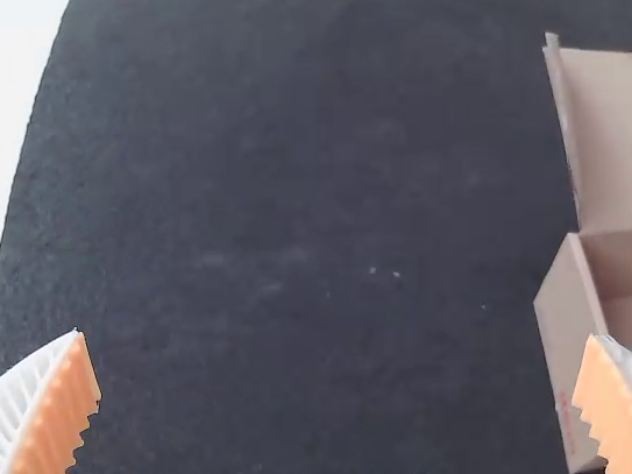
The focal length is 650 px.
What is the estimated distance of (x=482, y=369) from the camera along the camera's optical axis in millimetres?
393

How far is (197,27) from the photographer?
23.60 inches

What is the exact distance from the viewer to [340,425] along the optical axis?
0.376m

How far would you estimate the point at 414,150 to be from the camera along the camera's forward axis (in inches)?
19.62

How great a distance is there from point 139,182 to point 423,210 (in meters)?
0.219

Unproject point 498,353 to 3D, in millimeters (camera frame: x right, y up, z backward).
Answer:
(118, -76, -399)

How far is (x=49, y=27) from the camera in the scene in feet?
2.041

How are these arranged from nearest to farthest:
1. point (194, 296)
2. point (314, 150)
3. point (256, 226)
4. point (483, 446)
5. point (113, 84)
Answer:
point (483, 446) < point (194, 296) < point (256, 226) < point (314, 150) < point (113, 84)

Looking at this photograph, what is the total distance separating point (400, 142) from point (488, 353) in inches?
7.41

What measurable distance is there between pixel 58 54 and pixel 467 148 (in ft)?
1.366

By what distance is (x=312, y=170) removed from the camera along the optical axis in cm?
48.9

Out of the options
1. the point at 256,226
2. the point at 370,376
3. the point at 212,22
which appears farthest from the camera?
the point at 212,22

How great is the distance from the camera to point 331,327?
41.3 centimetres

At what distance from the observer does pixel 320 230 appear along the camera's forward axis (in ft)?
1.499

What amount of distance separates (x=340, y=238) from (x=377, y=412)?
0.428 feet

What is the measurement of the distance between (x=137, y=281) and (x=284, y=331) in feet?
0.365

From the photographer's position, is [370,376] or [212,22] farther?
[212,22]

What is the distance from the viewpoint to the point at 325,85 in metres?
0.544

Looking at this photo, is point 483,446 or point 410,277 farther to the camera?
point 410,277

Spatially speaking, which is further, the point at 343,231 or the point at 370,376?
the point at 343,231

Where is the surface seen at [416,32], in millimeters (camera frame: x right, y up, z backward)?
(95, 199, -589)

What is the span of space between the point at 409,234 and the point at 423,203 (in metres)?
0.031

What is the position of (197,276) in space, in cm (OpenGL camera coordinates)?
(-8.2, -2.7, -43.7)
